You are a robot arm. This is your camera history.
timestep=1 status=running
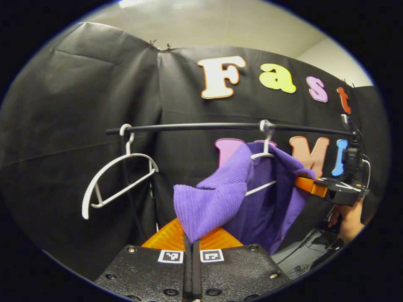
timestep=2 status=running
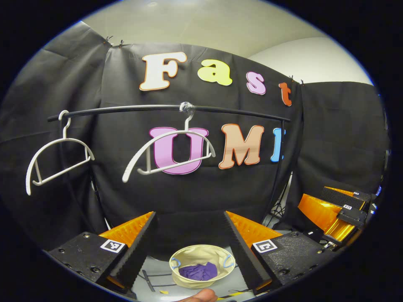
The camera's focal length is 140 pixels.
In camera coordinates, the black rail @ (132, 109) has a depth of 29.1 cm.
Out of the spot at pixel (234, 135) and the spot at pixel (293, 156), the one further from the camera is the spot at pixel (293, 156).
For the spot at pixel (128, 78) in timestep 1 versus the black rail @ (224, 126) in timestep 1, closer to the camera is the black rail @ (224, 126) in timestep 1.
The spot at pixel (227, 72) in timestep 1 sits 61.2 cm from the camera.
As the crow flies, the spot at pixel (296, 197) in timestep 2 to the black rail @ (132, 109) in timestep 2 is 145.2 cm.
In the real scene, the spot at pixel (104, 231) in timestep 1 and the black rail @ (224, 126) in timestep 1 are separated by 61.0 cm, point to point.
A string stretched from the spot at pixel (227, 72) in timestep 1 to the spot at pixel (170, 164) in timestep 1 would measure 64.3 cm.
